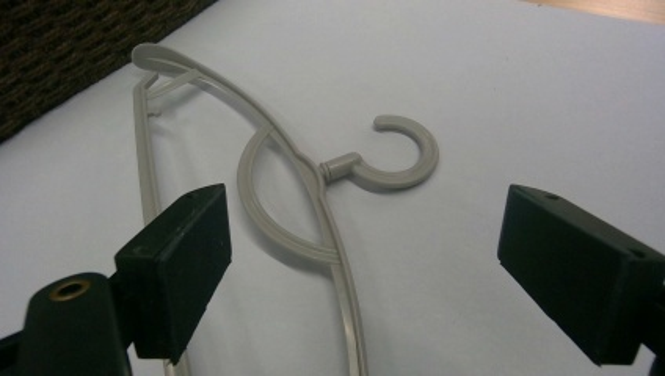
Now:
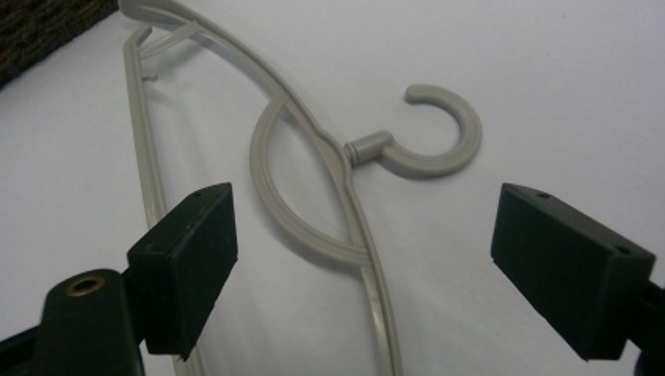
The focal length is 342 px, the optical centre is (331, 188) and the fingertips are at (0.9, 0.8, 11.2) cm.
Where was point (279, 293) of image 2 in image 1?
[260, 293]
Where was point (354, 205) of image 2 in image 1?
[326, 213]
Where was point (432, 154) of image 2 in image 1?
[395, 171]
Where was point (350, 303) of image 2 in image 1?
[321, 299]
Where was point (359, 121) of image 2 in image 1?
[333, 146]
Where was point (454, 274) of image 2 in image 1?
[416, 272]
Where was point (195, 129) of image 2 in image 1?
[191, 156]
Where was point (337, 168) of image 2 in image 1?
[313, 184]
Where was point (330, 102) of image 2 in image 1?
[308, 131]
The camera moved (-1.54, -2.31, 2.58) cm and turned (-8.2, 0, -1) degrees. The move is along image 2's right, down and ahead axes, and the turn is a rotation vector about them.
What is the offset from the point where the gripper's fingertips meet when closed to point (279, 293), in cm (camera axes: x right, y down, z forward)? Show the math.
Match in image 1: (260, 293)
Lens distortion: small
Without the rotation = (260, 293) rotated by (8.2, 0, 1) degrees = (261, 240)
Parallax in y = 240 − 293 = -53 px
Pixels from centre = 240 − 188 = 52 px
Depth = (focal length × move down − pixels from centre × move ahead) ÷ parallax = (342 × (-2.31) − 52 × 2.58) ÷ (-53) = (-790.02 − 134.16) ÷ (-53) = -924.18 ÷ (-53) = 17.4 cm
Right of the camera = (x − centre x) × depth ÷ focal length = (279 − 331) × 17.4 ÷ 342 = -2.6 cm
Down from the camera = (y − centre y) × depth ÷ focal length = (293 − 188) × 17.4 ÷ 342 = 5.3 cm
Offset = (right, down, depth) − fingertips = (-2.6, 5.3, 17.4) − (0.9, 0.8, 11.2) = (-3.5, 4.5, 6.2) cm
Would the fingertips close on that exact spot? no
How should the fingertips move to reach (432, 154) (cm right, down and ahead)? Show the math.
Match in image 1: (395, 171)
Lens distortion: small
Without the rotation = (395, 171) rotated by (8.2, 0, 1) degrees = (397, 122)
Parallax in x = 397 − 432 = -35 px
Pixels from centre = 397 − 331 = 66 px
Depth = (focal length × move right − pixels from centre × move ahead) ÷ parallax = (342 × (-1.54) − 66 × 2.58) ÷ (-35) = (-526.68 − 170.28) ÷ (-35) = -696.96 ÷ (-35) = 19.9 cm
Right of the camera = (x − centre x) × depth ÷ focal length = (432 − 331) × 19.9 ÷ 342 = 5.9 cm
Down from the camera = (y − centre y) × depth ÷ focal length = (154 − 188) × 19.9 ÷ 342 = -2.0 cm
Offset = (right, down, depth) − fingertips = (5.9, -2.0, 19.9) − (0.9, 0.8, 11.2) = (5.0, -2.8, 8.7) cm
Would the fingertips close on that exact spot? no
